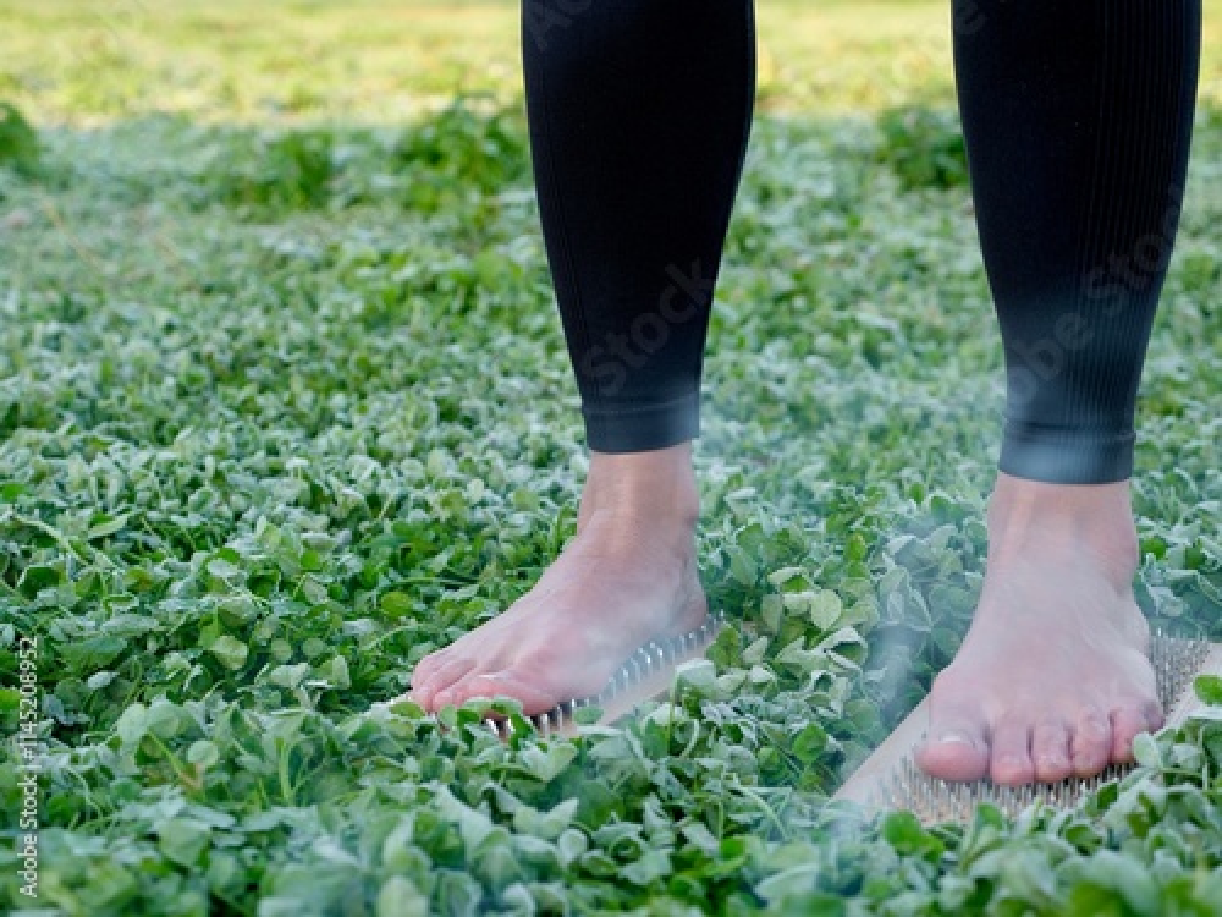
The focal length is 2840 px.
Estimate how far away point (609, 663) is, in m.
1.76
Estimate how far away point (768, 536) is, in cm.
194.9
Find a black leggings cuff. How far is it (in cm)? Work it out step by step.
Pixel: (1069, 456)
Edges: (1003, 453), (1132, 458)
Size in pixels = √((1132 - 1003)² + (458 - 453)²) = 129 px
True size ≈ 7.8 cm
Depth = focal length · true size / size in pixels = 2840 · 7.8 / 129 = 171.7 cm
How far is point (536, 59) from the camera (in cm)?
180.2
